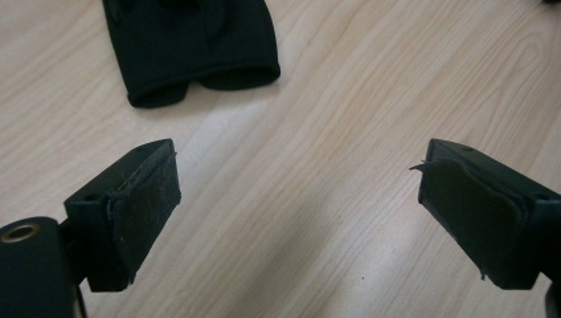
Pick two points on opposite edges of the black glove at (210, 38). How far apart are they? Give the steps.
Physical size ≈ 8.9 cm
Opposite edges: (116, 56), (272, 27)
Apparent size = sqrt((272 - 116)^2 + (56 - 27)^2) = 159 px
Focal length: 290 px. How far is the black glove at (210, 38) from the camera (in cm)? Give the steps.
Depth = focal length * physical size / apparent size = 290 * 8.9 / 159 = 16.2 cm
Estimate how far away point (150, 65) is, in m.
0.147
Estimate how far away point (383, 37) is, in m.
0.196
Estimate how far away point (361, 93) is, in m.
0.176
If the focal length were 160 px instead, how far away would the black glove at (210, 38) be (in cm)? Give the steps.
Depth = focal length * physical size / apparent size = 160 * 8.9 / 159 = 9.0 cm
